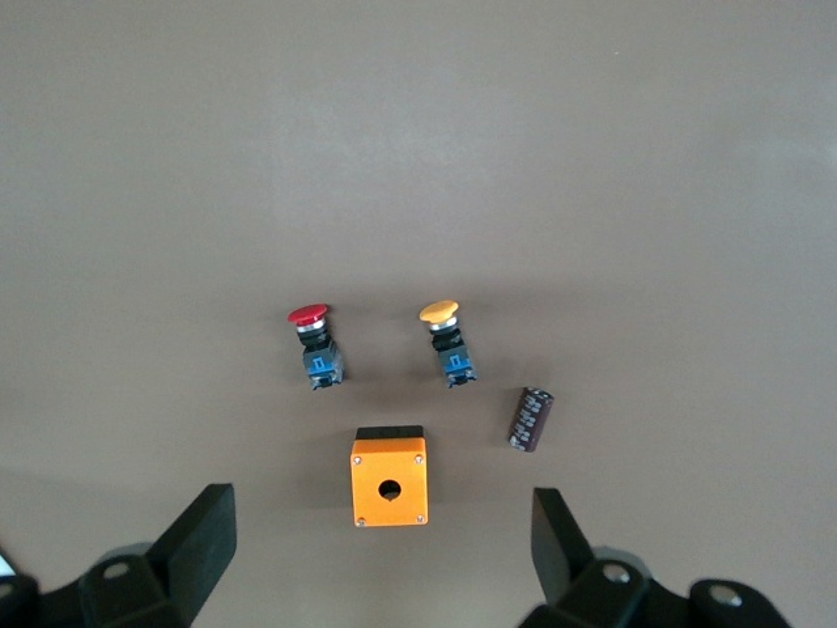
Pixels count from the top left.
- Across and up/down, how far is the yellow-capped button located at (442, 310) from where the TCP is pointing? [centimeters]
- right: 3.4 cm; up: 2.7 cm
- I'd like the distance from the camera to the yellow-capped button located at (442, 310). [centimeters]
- 48.5 cm
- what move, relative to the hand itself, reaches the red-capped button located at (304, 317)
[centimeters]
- left: 9.8 cm; up: 2.1 cm; forward: 32.3 cm
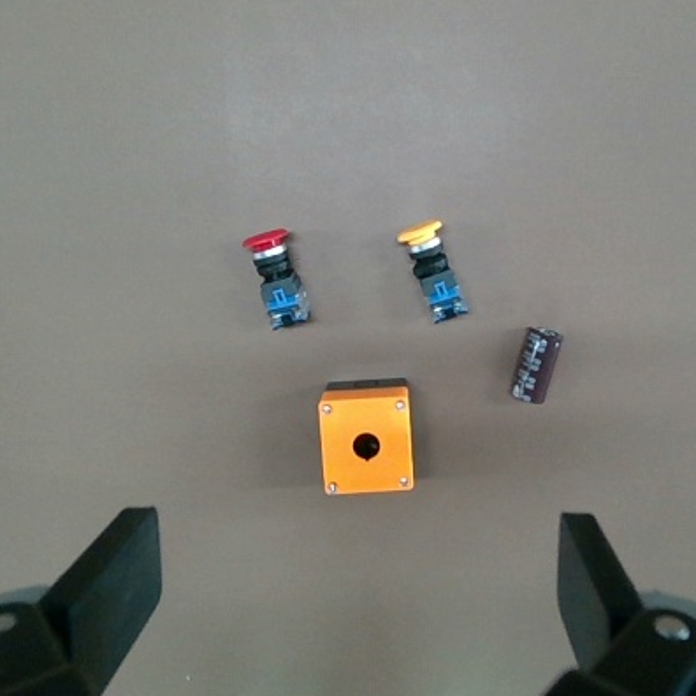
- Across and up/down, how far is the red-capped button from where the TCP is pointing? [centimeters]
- left: 9.8 cm; up: 4.8 cm
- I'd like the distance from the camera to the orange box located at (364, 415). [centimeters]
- 54.3 cm
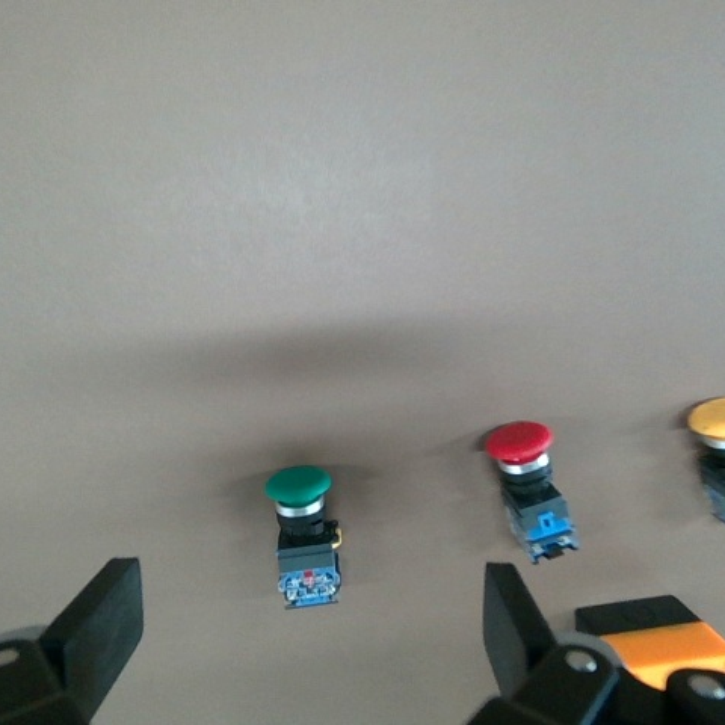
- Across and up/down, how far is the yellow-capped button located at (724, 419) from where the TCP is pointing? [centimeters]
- right: 23.1 cm; up: 0.6 cm
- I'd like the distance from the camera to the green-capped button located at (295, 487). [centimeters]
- 34.1 cm
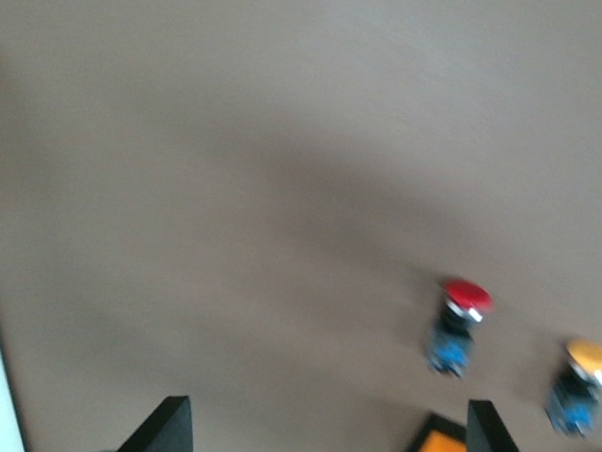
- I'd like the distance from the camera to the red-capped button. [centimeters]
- 39.8 cm
